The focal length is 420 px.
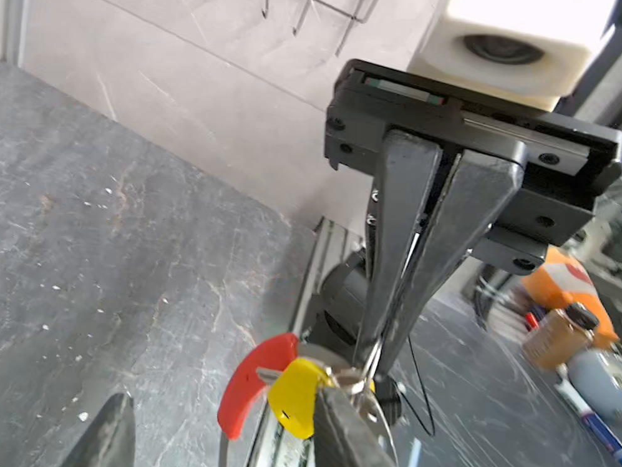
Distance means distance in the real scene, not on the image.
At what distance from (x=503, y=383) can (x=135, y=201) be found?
589 millimetres

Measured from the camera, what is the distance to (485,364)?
71.4cm

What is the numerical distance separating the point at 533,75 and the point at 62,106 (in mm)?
801

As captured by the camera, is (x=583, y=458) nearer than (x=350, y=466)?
No

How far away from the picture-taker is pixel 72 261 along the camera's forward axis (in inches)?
18.50

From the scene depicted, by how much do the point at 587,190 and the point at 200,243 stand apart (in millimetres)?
506

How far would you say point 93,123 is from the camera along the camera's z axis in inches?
27.54

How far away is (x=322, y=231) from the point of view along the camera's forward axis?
2.577ft

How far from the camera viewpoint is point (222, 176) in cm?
82.3

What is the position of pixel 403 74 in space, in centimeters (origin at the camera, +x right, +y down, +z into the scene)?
(3.6, -6.0, 17.3)

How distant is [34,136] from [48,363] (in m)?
0.392

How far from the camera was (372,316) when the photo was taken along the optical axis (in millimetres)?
155

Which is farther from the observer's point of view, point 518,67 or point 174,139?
point 174,139

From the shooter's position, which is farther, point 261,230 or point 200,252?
point 261,230

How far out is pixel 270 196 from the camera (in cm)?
82.6

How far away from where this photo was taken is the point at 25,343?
377 millimetres

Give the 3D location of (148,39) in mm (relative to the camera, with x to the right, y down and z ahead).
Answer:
(-308, -345, 719)

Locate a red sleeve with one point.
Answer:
(249, 387)
